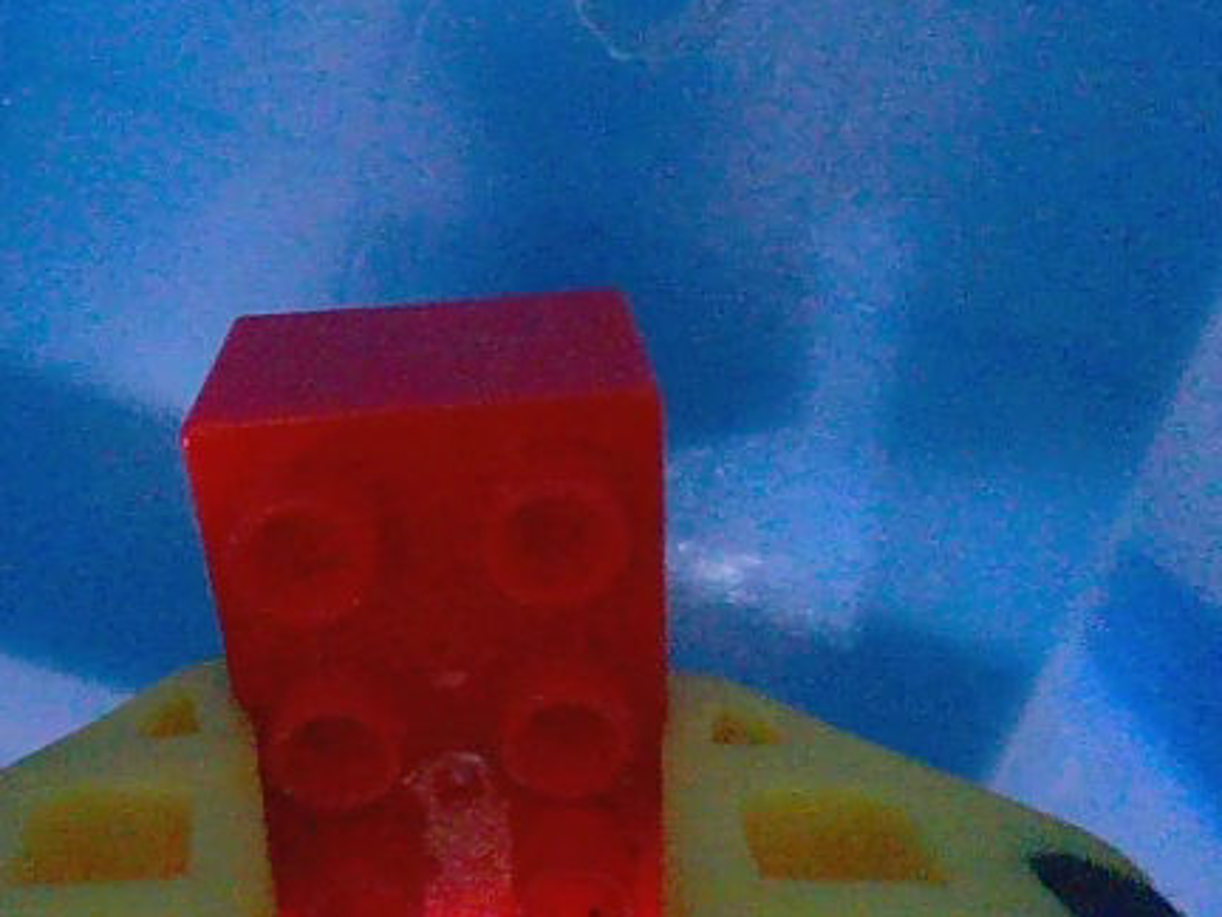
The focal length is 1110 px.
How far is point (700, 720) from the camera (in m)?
0.081
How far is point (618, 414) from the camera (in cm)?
7.5
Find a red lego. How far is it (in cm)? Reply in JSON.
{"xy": [425, 482], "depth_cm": 7.6}
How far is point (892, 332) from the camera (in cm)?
11.4
